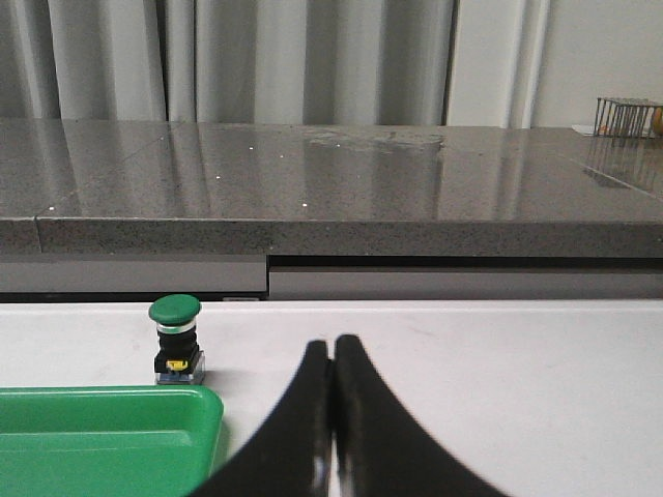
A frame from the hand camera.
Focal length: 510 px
The green button seen at (173, 310) and the green tray seen at (105, 440) sit about 10 centimeters from each other.
The true width of the green button is 4 centimeters.
Looking through the camera, the green button is about 39 centimeters away.
